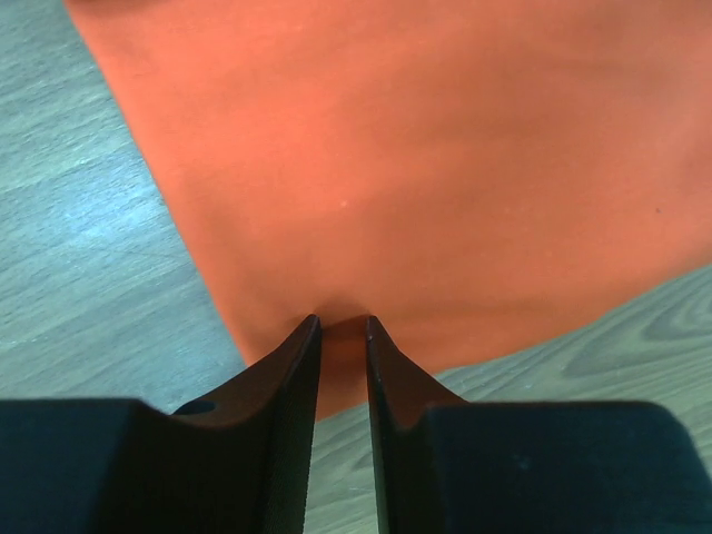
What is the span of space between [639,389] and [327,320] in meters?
0.135

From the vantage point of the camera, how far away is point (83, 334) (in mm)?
147

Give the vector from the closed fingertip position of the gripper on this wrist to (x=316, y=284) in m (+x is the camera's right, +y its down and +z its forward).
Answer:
(-0.009, -0.013, -0.001)

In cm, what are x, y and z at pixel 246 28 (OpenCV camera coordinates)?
(-3.3, -7.1, 12.5)

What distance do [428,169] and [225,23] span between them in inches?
2.93

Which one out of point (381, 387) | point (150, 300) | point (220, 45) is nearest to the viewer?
point (381, 387)

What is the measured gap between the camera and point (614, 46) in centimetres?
13.8

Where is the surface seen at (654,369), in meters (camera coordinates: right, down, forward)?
(0.122, 0.040, 0.178)

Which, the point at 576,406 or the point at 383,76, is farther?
the point at 383,76

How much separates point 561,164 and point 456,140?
0.124 feet

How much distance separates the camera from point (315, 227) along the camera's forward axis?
5.61 inches

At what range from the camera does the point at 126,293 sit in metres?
0.145

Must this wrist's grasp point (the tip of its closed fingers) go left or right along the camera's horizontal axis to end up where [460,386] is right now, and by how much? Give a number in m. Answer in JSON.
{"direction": "right", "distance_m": 0.045}

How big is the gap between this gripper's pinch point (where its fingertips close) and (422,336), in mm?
31

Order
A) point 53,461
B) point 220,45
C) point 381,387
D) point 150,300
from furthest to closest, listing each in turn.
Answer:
point 150,300, point 220,45, point 381,387, point 53,461

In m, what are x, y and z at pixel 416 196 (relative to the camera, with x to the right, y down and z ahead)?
(0.019, -0.025, 0.144)

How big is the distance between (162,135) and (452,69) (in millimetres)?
91

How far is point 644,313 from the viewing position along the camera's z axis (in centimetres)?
17.1

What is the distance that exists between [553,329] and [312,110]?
0.118 metres

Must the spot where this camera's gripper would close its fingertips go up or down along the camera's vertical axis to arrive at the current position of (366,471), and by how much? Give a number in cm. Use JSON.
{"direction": "down", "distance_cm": 6.3}

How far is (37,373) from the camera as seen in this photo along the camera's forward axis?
14.8 cm

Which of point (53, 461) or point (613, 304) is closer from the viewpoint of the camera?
point (53, 461)

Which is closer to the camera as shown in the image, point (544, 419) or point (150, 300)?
point (544, 419)

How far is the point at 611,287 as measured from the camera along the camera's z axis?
0.523 ft

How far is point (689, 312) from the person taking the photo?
0.567 feet

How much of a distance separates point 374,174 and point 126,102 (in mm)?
78

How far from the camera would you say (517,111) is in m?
0.140
